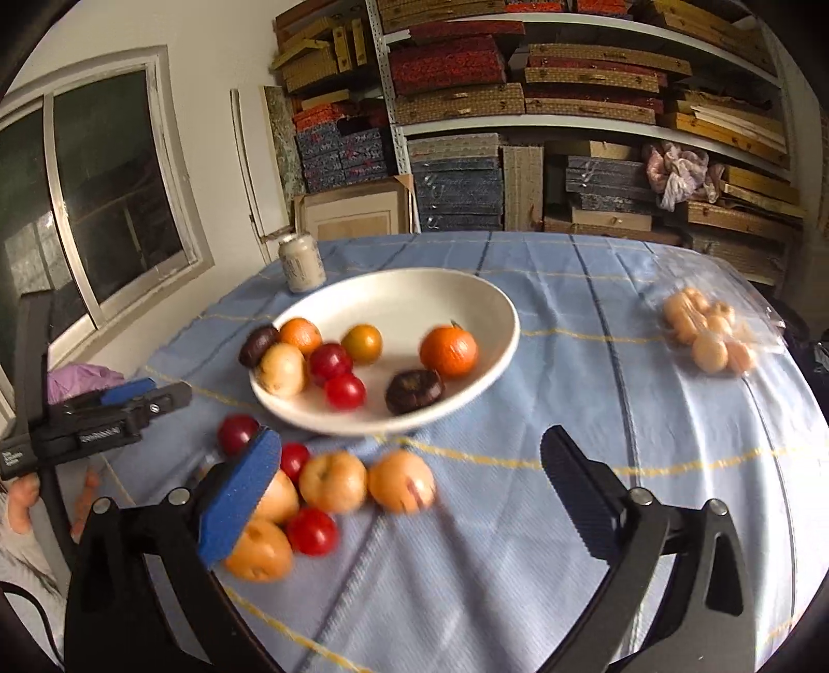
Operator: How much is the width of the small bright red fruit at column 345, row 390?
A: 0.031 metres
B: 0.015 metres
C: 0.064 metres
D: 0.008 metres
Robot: A: 0.031 metres
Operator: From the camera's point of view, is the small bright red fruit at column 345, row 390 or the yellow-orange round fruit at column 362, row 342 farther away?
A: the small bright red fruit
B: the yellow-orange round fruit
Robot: B: the yellow-orange round fruit
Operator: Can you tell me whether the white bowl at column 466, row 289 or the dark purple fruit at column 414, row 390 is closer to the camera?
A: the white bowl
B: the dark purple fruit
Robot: B: the dark purple fruit
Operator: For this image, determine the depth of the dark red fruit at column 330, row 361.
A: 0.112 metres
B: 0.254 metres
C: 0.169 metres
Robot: B: 0.254 metres
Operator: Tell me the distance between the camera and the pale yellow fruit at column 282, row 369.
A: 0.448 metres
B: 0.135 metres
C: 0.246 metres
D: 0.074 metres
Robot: C: 0.246 metres
